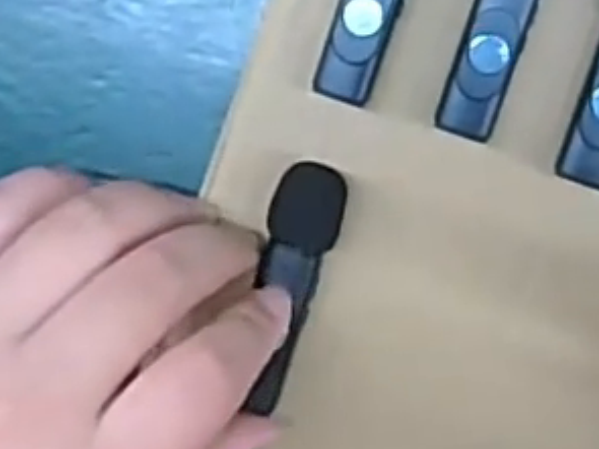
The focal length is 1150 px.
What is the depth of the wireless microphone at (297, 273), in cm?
30.3
